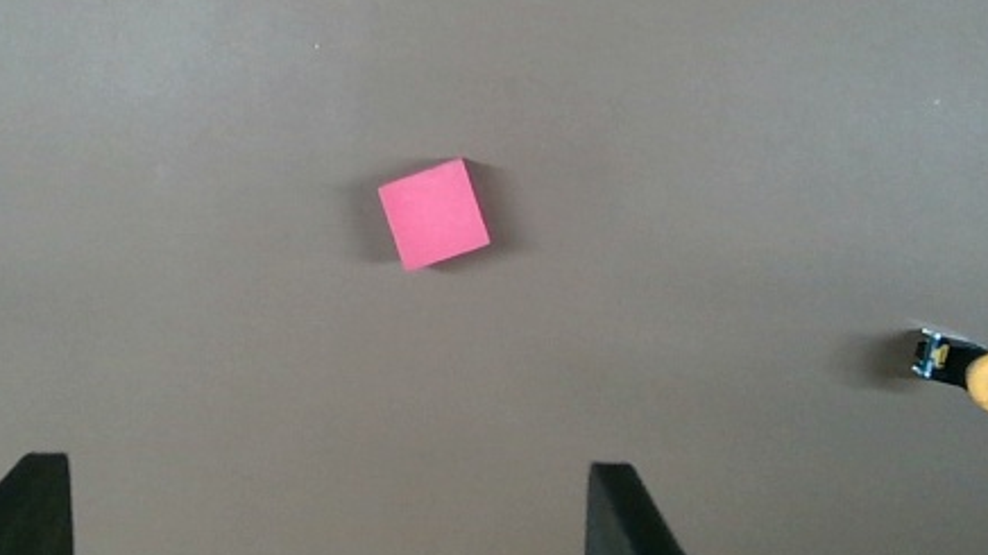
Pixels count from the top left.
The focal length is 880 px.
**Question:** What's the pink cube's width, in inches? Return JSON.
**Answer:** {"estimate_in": 2.3}

